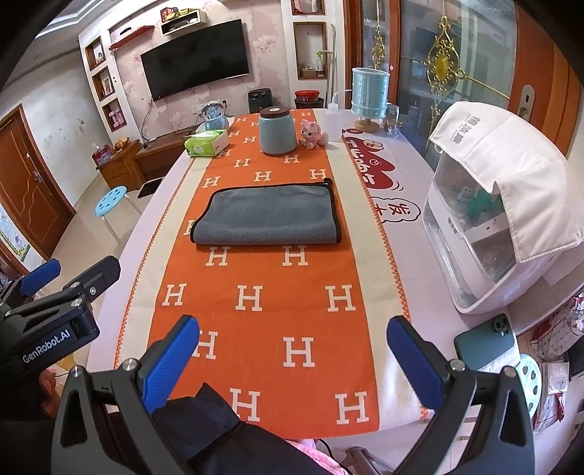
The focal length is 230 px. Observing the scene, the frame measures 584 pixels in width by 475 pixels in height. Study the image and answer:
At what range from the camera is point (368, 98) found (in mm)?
614

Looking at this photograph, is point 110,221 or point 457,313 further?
point 110,221

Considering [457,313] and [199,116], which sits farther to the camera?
[199,116]

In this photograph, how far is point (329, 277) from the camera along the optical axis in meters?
0.38

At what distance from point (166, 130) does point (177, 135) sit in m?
0.27

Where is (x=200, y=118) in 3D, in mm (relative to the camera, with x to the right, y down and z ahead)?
(-1018, -1452, 1980)

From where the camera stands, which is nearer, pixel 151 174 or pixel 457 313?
pixel 457 313

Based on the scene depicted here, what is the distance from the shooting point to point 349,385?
26.4 centimetres

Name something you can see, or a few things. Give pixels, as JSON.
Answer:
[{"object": "phone", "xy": [481, 341]}, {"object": "white appliance", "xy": [489, 227]}]

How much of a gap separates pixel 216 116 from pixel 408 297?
3.034 feet

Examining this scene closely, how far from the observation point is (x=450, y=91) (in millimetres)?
408

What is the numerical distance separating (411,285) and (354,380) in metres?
0.19

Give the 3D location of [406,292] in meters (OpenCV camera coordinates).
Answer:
(0.194, 0.070, 0.345)

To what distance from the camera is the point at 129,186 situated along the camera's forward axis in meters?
2.01

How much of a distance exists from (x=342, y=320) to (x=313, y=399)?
0.13m

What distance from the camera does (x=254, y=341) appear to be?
1.040ft

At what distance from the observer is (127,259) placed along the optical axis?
436 millimetres

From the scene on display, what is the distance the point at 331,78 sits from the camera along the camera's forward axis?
1590 mm
